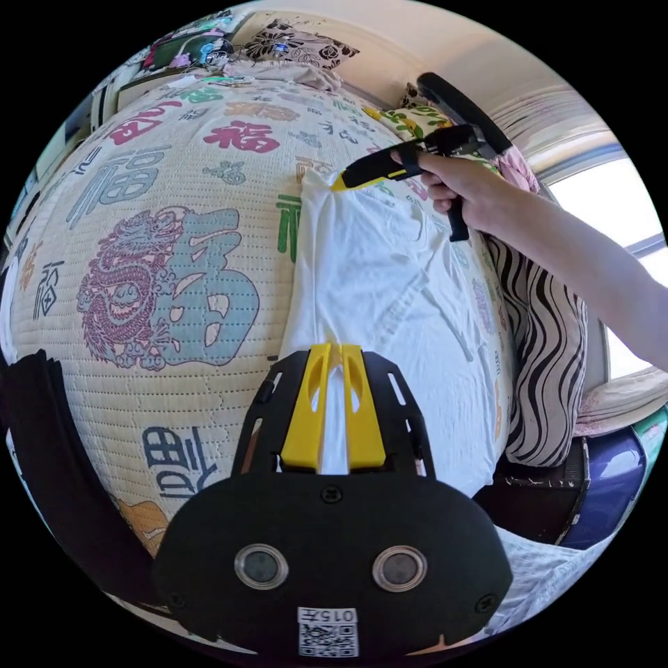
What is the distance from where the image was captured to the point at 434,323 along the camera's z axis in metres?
0.267

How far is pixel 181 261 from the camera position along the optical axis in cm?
12.5

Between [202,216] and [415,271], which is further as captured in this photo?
[415,271]

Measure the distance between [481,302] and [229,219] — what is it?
54.5 centimetres

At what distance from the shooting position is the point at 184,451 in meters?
0.105

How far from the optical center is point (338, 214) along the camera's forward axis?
21.7 cm

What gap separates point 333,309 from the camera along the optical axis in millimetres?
187

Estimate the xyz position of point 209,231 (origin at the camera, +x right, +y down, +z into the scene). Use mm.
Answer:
(-117, -101, 141)

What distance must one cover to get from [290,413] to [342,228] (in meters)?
0.218

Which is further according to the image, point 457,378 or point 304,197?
point 457,378

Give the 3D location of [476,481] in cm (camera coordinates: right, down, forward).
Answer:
(30.1, 30.1, 28.6)

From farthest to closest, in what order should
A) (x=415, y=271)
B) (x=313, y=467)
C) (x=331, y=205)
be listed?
1. (x=415, y=271)
2. (x=331, y=205)
3. (x=313, y=467)

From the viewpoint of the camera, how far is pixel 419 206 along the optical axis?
0.347 m

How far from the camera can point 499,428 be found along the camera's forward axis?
0.380 m

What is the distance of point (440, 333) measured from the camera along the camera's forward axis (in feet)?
0.888

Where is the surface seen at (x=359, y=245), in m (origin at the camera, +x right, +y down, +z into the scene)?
(0.029, -0.116, 0.222)

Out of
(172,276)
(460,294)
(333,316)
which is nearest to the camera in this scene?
(172,276)

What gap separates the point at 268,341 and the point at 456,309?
1.071ft

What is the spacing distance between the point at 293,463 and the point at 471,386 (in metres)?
0.362

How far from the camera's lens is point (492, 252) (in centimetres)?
66.0

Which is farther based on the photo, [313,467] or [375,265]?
[375,265]

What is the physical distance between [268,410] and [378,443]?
47 mm

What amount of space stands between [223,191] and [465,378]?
1.458ft
